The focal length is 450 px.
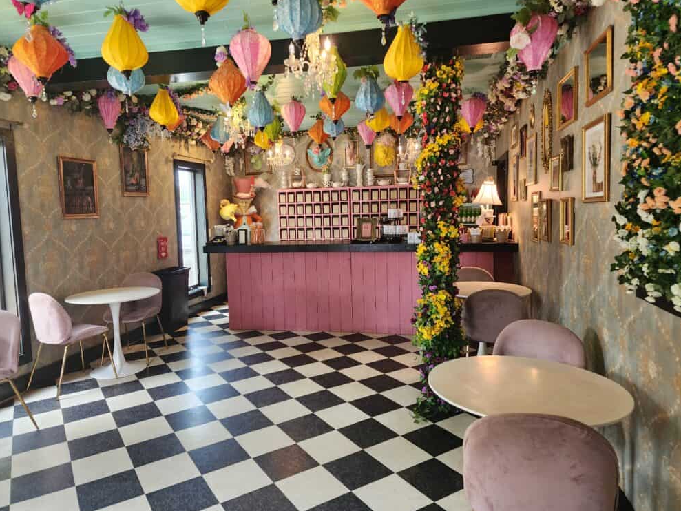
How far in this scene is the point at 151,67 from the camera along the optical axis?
3901mm

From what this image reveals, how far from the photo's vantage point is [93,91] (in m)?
4.68

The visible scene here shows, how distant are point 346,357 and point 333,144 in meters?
4.76

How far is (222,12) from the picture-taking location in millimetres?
3313

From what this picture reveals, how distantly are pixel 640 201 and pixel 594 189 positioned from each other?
3.45 feet

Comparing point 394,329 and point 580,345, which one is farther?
point 394,329

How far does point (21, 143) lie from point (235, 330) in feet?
10.2

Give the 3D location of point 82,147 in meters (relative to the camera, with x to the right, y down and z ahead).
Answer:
(-2.79, -1.16, 4.89)

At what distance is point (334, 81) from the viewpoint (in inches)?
137

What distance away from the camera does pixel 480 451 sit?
4.76 feet

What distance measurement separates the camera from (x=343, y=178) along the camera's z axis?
8294 millimetres

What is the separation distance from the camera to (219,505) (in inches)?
94.6

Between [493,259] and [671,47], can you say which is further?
[493,259]

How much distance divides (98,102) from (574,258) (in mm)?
4446

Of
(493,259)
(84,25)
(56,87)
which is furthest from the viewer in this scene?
(493,259)

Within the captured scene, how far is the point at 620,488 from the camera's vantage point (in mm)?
2467

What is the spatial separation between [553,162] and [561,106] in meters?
0.43

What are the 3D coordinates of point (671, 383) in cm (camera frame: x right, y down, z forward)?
(132, 51, 182)

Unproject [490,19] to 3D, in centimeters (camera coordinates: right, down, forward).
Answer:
(112, -176, 339)

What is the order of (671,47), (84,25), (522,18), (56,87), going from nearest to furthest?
(671,47) < (522,18) < (84,25) < (56,87)

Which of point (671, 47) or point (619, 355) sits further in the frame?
point (619, 355)

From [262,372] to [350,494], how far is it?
2.07 m

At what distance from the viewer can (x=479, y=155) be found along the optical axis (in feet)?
25.0
